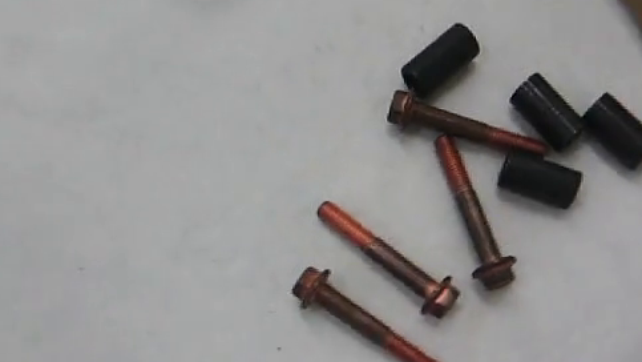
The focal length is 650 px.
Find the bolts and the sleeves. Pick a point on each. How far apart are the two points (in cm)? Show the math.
Bolts: pixel (371, 328), depth: about 28.3 cm
Sleeves: pixel (541, 179), depth: about 29.1 cm
Difference in the image plane: about 9.9 cm
Depth difference = 29.1 - 28.3 = 0.8 cm
Distance = sqrt(difference in the image plane^2 + depth difference^2) = sqrt(9.9^2 + 0.8^2) = 9.9 cm
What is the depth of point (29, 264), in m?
0.295
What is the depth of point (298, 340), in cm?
29.1
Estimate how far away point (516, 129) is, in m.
0.311
